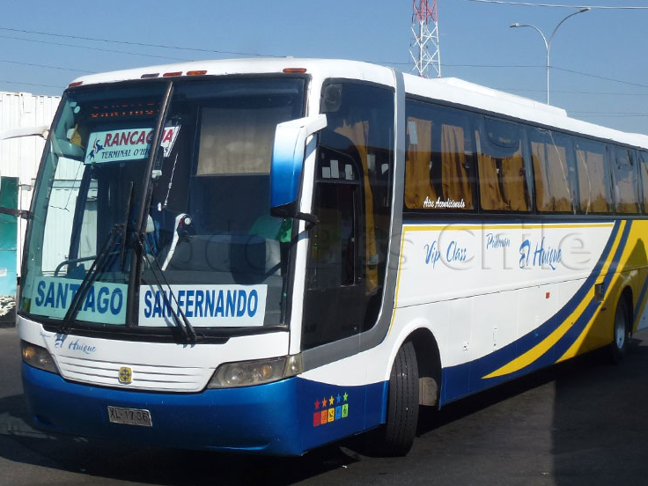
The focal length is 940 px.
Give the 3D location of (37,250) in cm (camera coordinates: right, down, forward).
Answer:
(-215, 6, 710)

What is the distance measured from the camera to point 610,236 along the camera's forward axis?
42.6 ft

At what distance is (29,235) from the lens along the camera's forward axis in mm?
7201

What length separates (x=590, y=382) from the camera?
39.6 ft

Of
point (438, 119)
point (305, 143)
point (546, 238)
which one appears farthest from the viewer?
point (546, 238)

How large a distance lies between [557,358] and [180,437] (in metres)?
6.49

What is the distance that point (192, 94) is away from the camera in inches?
269

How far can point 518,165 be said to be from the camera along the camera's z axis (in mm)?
10301

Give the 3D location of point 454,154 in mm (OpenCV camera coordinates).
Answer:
(1235, -836, 8924)

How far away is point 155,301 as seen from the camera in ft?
20.8

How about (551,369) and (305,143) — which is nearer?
(305,143)

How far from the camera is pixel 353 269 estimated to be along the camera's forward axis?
706 cm

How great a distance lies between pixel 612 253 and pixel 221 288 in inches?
325

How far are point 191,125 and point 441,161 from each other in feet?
9.05

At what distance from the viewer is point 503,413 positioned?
32.8 feet

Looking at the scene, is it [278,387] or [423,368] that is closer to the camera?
[278,387]

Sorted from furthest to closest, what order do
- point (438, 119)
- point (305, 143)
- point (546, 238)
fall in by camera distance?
point (546, 238) → point (438, 119) → point (305, 143)

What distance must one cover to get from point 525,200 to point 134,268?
5.32m

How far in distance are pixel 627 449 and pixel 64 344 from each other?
4804mm

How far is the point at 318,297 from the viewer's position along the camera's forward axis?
6.56 metres

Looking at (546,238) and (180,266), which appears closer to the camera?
(180,266)

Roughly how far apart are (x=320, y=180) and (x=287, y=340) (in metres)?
1.18

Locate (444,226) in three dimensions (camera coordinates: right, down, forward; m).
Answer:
(1.09, -0.15, 8.53)
